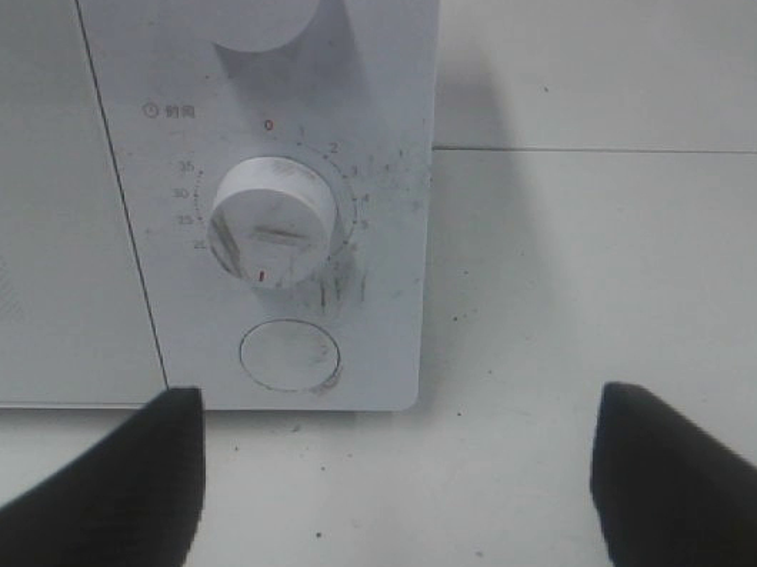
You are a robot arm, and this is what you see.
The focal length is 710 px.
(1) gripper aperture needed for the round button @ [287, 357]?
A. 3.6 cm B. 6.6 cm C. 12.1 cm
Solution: A
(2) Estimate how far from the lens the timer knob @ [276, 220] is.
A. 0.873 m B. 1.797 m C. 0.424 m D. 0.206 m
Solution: D
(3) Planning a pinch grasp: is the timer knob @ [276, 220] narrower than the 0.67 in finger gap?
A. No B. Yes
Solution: A
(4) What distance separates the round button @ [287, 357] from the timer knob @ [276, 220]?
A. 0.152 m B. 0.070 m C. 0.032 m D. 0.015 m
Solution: B
